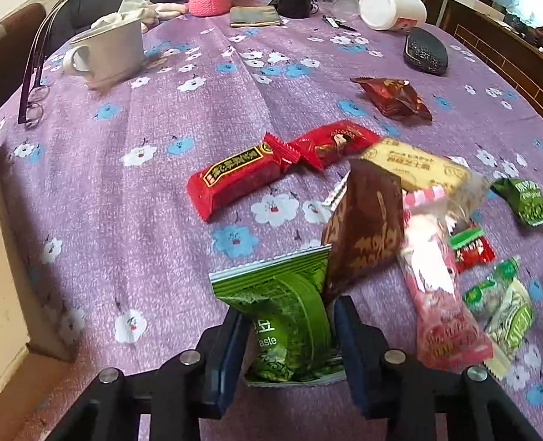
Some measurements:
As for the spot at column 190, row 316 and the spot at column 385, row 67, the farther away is the spot at column 385, row 67.
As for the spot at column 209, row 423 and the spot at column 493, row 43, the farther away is the spot at column 493, row 43.
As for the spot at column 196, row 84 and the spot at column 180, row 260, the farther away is the spot at column 196, row 84.
